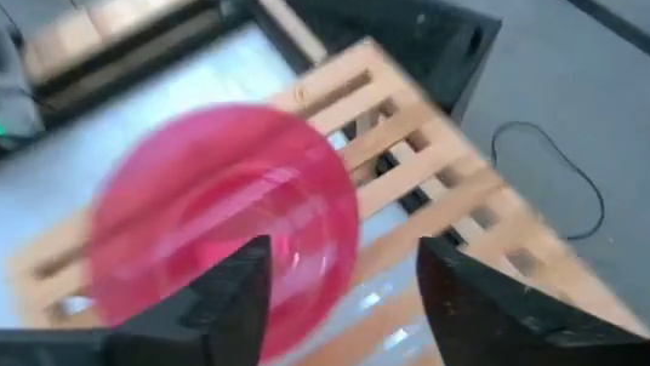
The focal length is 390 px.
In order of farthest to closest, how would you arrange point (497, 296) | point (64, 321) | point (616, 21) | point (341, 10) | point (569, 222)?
1. point (616, 21)
2. point (569, 222)
3. point (341, 10)
4. point (64, 321)
5. point (497, 296)

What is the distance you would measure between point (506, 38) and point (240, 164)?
160.0 cm

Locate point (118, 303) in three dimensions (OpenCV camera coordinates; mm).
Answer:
(-98, 57, 181)

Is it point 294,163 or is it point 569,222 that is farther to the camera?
point 569,222

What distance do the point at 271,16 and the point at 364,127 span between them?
0.309m

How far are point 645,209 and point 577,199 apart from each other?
0.186 m

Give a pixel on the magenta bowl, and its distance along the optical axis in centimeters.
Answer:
(226,219), 20.8 centimeters

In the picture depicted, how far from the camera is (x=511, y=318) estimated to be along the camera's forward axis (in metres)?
0.064

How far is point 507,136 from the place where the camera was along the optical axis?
133.0 cm

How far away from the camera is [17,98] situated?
452mm

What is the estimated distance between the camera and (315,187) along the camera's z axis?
0.203 meters

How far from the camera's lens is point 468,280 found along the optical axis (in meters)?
0.078

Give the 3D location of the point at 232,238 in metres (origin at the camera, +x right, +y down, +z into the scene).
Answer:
(-0.049, 0.029, 0.207)

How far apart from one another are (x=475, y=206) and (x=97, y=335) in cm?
19.4

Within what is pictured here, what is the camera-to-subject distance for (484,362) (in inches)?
2.85

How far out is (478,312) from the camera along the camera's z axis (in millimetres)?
73

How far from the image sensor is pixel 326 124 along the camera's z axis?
9.26 inches

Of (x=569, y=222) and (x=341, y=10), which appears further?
(x=569, y=222)
